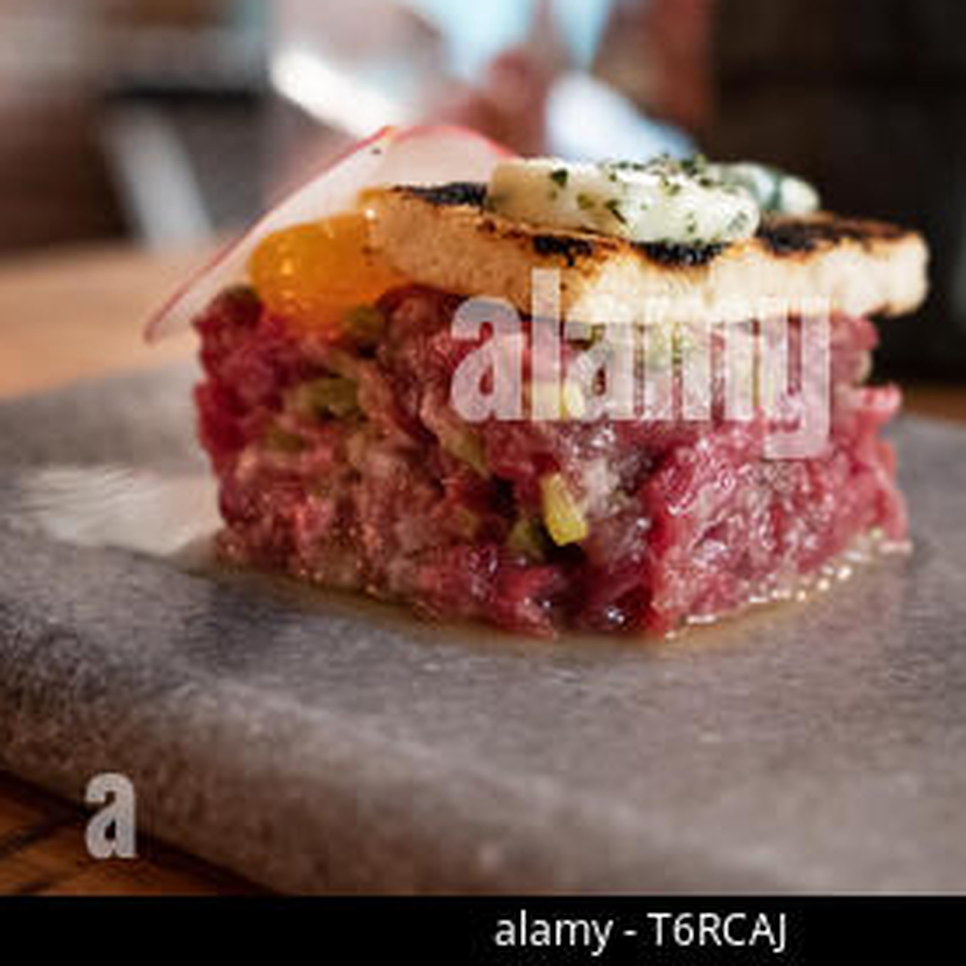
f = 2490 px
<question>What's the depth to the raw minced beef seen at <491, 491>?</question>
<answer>0.317 metres</answer>
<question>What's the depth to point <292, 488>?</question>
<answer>0.335 metres</answer>
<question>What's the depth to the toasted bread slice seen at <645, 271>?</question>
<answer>0.303 metres</answer>
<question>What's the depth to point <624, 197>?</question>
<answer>0.308 metres</answer>
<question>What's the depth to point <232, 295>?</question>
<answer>0.346 metres</answer>
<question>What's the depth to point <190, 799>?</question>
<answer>0.263 metres</answer>
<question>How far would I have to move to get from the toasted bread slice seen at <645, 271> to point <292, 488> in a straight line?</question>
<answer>0.063 metres</answer>
